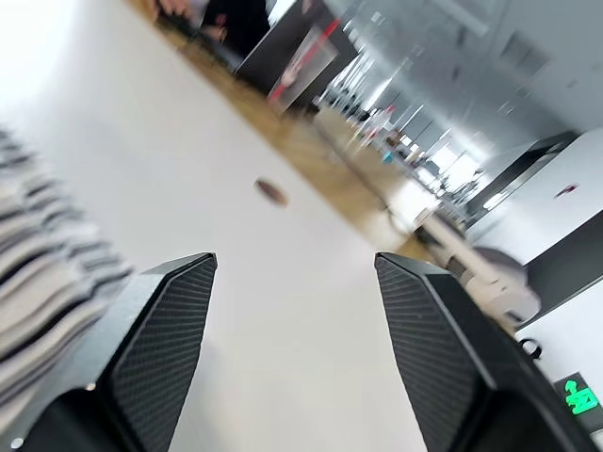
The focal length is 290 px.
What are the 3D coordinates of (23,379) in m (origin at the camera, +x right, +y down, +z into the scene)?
(-0.097, 0.048, 0.098)

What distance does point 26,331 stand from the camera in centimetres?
10.8

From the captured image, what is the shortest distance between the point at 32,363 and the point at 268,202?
232 millimetres

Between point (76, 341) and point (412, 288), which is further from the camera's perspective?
point (76, 341)

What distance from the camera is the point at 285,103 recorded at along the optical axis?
709 mm

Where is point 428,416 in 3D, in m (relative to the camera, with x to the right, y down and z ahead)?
(0.031, 0.042, 0.069)

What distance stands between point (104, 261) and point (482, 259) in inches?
21.98

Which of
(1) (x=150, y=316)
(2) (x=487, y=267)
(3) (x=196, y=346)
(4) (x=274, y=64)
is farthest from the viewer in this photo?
(4) (x=274, y=64)

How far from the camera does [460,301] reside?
0.217 feet

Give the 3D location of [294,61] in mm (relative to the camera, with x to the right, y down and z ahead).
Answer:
(-10, -419, 661)

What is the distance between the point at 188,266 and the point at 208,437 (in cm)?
8.1

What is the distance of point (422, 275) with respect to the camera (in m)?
0.074

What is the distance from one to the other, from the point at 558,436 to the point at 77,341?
14.9 cm

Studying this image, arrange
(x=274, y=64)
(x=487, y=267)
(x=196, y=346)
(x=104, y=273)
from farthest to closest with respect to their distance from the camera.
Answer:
(x=274, y=64), (x=487, y=267), (x=104, y=273), (x=196, y=346)

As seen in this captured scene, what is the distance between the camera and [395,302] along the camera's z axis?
89 mm

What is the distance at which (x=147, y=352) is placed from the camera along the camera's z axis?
2.49 inches

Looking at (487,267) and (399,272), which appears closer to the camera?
(399,272)

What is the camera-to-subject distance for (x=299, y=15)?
1.951 feet

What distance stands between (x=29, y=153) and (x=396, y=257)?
208mm

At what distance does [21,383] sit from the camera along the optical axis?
9.6 cm

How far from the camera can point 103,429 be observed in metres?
0.054

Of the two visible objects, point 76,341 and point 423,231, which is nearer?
point 76,341

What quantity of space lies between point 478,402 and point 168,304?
0.070 metres
